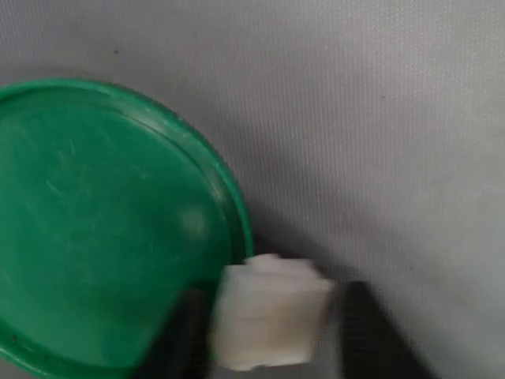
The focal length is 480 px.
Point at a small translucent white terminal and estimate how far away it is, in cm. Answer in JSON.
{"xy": [272, 302], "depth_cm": 11.3}
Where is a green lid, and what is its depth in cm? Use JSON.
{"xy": [123, 213], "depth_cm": 12.7}
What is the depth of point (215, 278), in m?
0.130
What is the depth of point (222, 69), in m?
0.115
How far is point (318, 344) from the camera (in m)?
0.138
